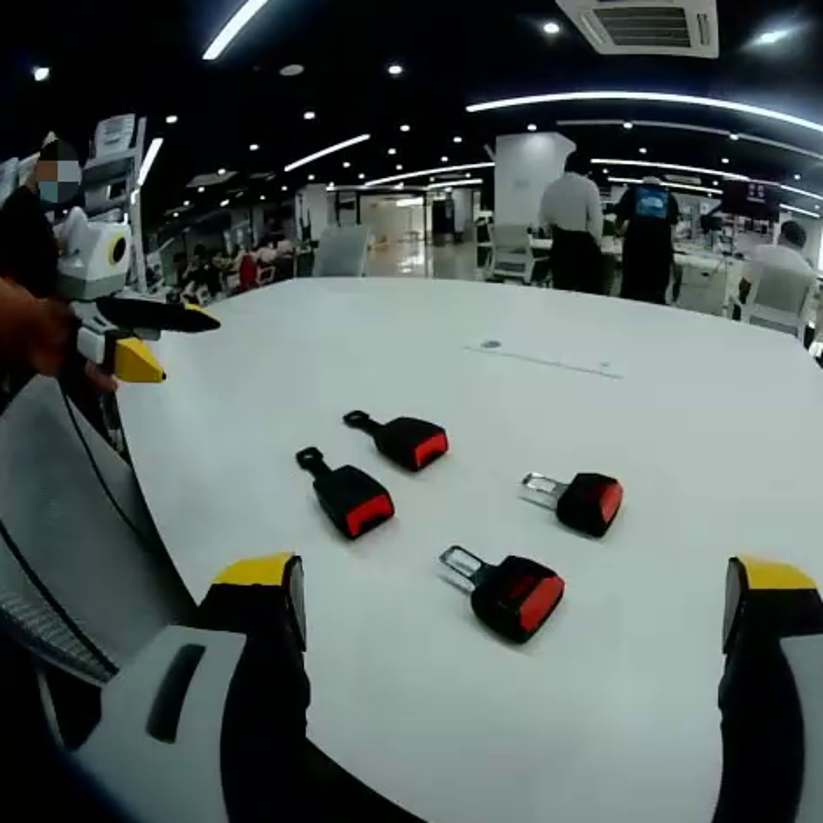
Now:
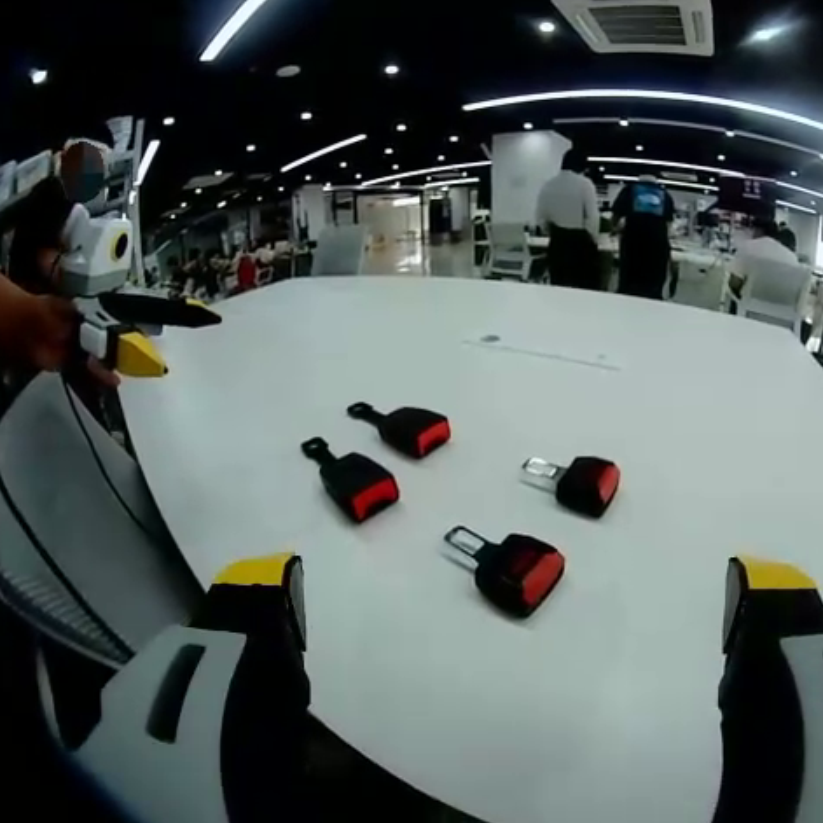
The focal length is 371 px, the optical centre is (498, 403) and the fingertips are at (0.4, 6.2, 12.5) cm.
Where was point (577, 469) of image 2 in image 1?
[579, 485]
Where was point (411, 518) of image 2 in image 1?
[406, 534]
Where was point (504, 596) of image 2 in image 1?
[501, 621]
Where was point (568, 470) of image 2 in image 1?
[570, 487]
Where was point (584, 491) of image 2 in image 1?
[585, 507]
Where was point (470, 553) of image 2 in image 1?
[467, 574]
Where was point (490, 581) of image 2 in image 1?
[486, 605]
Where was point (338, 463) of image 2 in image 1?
[332, 476]
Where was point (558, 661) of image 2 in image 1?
[555, 687]
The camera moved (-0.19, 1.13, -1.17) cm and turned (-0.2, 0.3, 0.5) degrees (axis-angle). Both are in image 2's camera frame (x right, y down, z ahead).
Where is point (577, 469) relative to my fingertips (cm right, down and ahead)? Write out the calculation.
Match in image 1: (579, 485)
Lens distortion: too large to triangulate
Depth ≈ 33.1 cm
Right of the camera ≈ 7.2 cm
Down from the camera ≈ 6.1 cm
Offset = (right, down, depth) - fingertips = (7.2, 6.1, 33.1) - (0.4, 6.2, 12.5) = (6.8, -0.1, 20.6) cm
Would closing now pinch that exact spot? no
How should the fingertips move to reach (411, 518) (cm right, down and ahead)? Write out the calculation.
Match in image 1: (406, 534)
Lens distortion: too large to triangulate
Depth ≈ 31.5 cm
Right of the camera ≈ -7.8 cm
Down from the camera ≈ 10.3 cm
Offset = (right, down, depth) - fingertips = (-7.8, 10.3, 31.5) - (0.4, 6.2, 12.5) = (-8.2, 4.1, 19.0) cm
Would closing now pinch that exact spot? no
